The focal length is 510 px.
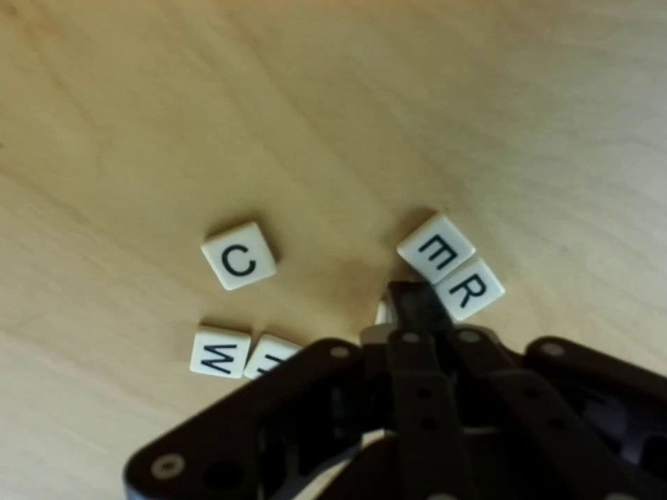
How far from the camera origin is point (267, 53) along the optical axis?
0.13 meters

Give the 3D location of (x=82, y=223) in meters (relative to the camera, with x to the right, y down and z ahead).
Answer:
(-0.077, -0.008, 0.154)

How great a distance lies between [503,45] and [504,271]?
0.236 feet

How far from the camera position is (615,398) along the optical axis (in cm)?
10.7

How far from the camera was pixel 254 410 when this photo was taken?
99 mm

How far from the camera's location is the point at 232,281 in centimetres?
16.4

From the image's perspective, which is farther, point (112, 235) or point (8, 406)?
point (8, 406)

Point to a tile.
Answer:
(270,355)

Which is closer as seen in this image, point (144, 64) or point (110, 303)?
point (144, 64)

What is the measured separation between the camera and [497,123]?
0.484 ft

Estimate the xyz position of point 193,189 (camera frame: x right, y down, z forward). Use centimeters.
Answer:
(-4.2, -1.8, 15.1)

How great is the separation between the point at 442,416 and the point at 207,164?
0.10 metres

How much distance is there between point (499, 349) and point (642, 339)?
0.10m

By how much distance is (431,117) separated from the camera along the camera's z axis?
14.6 centimetres

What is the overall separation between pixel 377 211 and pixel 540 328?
0.255 ft

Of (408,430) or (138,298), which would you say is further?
(138,298)

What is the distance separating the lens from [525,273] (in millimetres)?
174

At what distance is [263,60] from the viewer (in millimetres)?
135
